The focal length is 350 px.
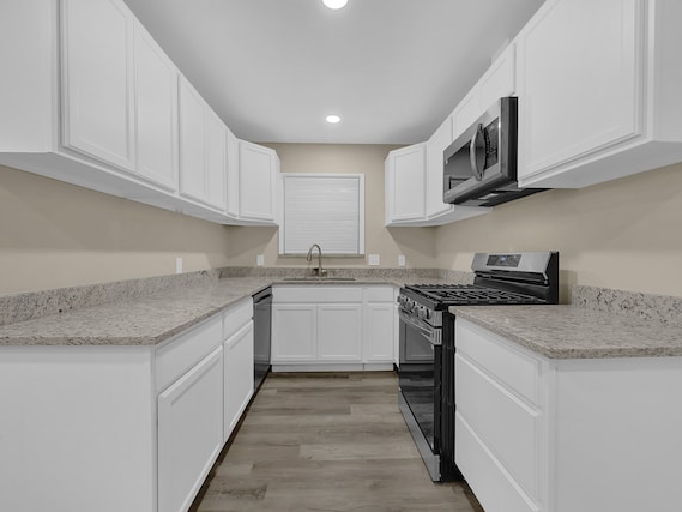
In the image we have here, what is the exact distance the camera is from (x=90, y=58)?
1.26 m

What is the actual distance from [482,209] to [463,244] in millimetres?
676

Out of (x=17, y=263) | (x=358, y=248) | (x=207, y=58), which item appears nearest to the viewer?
(x=17, y=263)

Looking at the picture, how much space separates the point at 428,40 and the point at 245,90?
4.59 feet

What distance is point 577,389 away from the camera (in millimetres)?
1020

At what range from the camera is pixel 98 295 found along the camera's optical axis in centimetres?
180

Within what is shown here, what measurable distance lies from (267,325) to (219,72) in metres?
2.04

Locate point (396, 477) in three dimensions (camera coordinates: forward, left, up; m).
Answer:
(1.81, -0.28, -1.14)

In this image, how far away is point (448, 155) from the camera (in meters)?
2.37

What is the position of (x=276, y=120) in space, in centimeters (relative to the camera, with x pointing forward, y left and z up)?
(327, 60, 126)

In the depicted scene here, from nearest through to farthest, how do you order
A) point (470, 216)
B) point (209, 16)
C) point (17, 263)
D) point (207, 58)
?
1. point (17, 263)
2. point (209, 16)
3. point (207, 58)
4. point (470, 216)

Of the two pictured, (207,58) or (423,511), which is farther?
(207,58)

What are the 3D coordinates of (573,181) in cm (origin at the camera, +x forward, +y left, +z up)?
(158, -105, 34)

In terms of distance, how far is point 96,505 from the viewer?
1.15 metres

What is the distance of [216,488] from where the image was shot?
1.74 meters

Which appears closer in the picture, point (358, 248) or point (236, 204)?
point (236, 204)

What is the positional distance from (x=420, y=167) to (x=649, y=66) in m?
2.27

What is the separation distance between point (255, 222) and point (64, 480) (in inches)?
105

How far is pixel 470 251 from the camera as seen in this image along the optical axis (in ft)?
9.94

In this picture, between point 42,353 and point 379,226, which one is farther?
point 379,226

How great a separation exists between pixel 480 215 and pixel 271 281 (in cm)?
199

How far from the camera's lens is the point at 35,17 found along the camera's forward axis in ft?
3.55

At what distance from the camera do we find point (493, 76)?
1.86m
